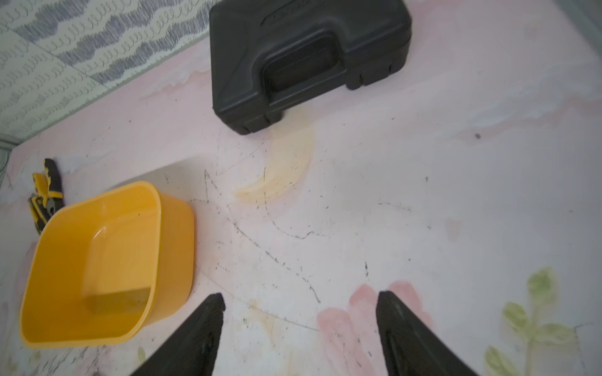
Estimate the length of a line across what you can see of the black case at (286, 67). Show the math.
Physical size ≈ 23.6 cm
Edge pixels: (211, 67), (401, 67)
Size in pixels = 401 − 211 = 190 px
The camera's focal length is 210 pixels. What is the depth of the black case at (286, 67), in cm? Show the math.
Depth = focal length × physical size / size in pixels = 210 × 23.6 / 190 = 26.1 cm
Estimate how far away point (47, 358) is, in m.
0.334
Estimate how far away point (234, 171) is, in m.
0.299
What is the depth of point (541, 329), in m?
0.161
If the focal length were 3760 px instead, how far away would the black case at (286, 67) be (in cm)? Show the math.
Depth = focal length × physical size / size in pixels = 3760 × 23.6 / 190 = 467.0 cm
